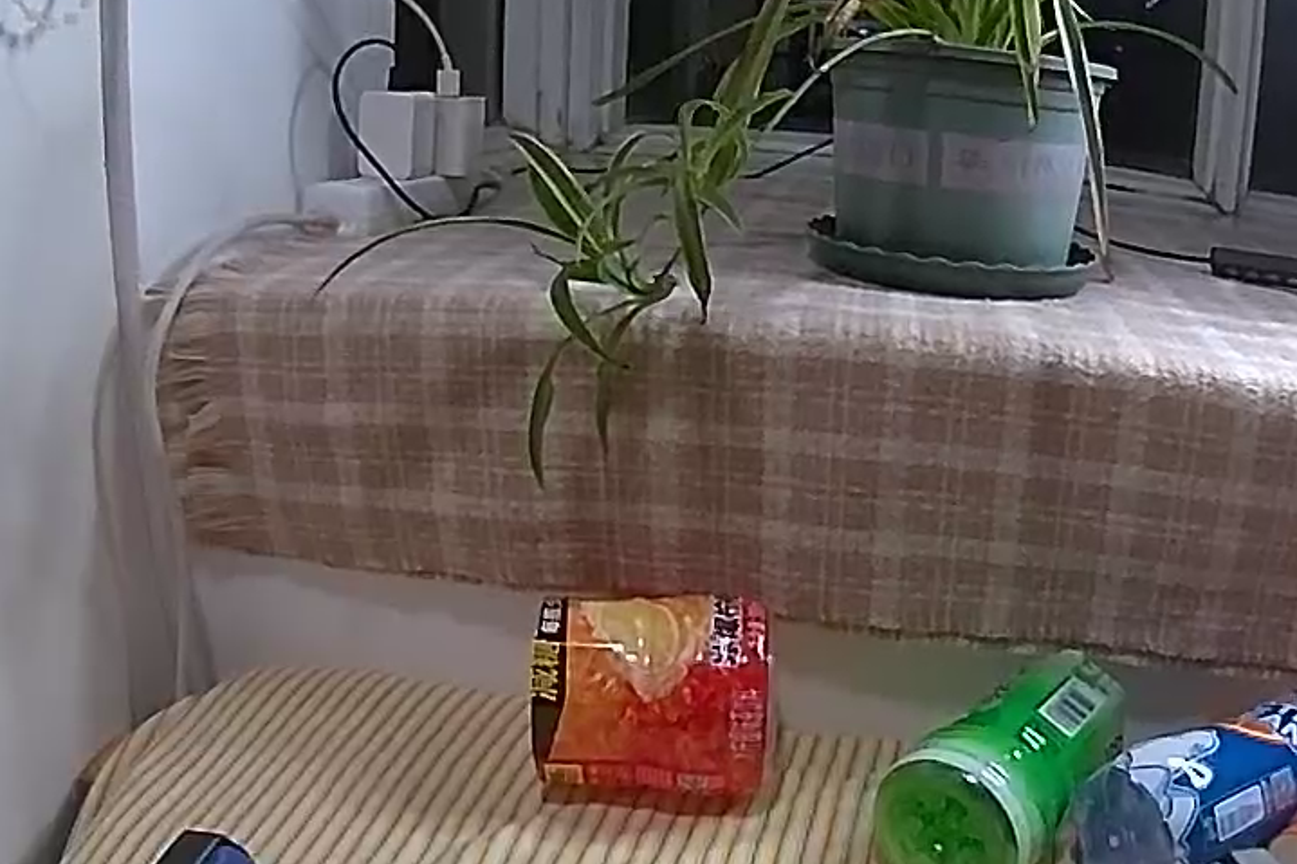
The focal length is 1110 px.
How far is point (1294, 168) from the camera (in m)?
1.073
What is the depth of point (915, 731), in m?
0.506
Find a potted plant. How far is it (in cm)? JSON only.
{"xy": [960, 156], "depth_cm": 49.4}
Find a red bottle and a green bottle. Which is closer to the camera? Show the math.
Red bottle: at (653, 700), depth ≈ 43.4 cm
Green bottle: at (996, 778), depth ≈ 38.8 cm
Depths: 38.8 < 43.4
Closer: green bottle
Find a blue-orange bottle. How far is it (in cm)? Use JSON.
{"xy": [1222, 796], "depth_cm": 38.1}
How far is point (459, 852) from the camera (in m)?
0.424
